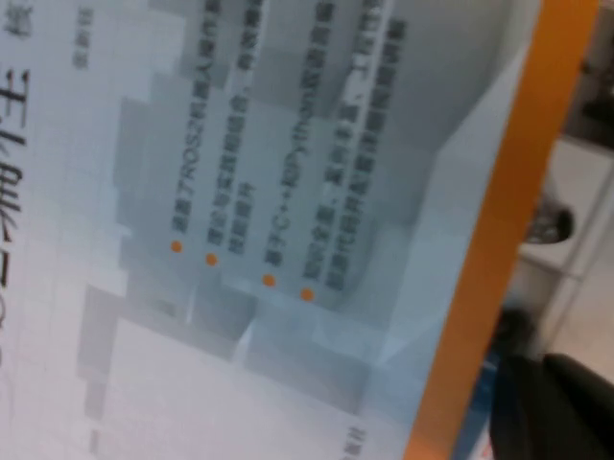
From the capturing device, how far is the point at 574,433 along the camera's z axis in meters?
0.086

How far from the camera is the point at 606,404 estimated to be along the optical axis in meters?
0.095

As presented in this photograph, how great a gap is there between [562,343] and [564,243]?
22 millimetres

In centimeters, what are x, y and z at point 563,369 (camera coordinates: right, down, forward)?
(4.7, 2.3, 10.7)

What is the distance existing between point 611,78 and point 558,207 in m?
0.027

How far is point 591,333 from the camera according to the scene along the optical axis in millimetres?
125

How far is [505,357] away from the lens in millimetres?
112

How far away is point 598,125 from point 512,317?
0.044 metres

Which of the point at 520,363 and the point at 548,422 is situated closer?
the point at 548,422

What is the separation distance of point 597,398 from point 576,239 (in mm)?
39

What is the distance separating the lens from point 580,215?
0.122 meters

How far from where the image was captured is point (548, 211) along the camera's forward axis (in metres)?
0.124

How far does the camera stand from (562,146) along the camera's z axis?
120mm

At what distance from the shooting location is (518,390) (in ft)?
0.334

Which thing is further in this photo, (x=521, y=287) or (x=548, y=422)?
(x=521, y=287)

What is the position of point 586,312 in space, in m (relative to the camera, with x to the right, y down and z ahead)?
(0.060, 0.015, 0.125)

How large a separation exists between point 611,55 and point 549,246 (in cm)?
4.0

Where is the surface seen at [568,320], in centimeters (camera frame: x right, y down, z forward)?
(5.7, 1.7, 12.6)

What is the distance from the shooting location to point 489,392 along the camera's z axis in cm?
13.3
